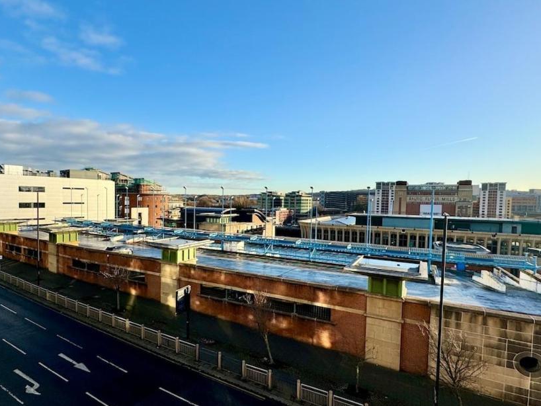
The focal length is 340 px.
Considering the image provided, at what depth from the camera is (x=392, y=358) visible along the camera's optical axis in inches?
829

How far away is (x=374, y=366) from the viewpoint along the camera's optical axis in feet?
69.8

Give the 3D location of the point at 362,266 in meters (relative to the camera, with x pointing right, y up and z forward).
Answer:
(5.90, -4.26, 23.26)

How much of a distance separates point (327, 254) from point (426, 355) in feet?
45.1

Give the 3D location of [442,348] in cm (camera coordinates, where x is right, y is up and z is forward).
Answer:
(870, -755, 1850)

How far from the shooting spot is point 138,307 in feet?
94.8

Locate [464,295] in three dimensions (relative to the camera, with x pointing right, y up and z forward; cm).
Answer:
(1184, -587, 2259)

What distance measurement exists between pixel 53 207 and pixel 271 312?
71.1 meters

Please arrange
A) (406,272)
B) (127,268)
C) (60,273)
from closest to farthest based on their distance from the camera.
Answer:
(406,272), (127,268), (60,273)

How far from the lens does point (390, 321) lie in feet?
69.6

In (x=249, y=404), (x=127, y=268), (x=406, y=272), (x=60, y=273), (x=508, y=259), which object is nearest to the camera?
(x=249, y=404)

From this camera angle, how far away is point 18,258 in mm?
45904

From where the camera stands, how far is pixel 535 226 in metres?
70.0

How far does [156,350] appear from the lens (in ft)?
70.3

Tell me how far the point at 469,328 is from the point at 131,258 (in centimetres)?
2731

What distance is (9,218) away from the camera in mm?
64156

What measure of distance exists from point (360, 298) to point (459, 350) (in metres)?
6.01

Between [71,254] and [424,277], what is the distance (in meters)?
36.3

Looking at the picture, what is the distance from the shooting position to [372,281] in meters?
21.9

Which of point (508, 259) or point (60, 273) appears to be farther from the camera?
point (60, 273)

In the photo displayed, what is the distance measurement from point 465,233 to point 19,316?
7828 centimetres

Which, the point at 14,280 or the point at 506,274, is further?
the point at 14,280

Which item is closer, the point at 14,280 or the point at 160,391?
the point at 160,391
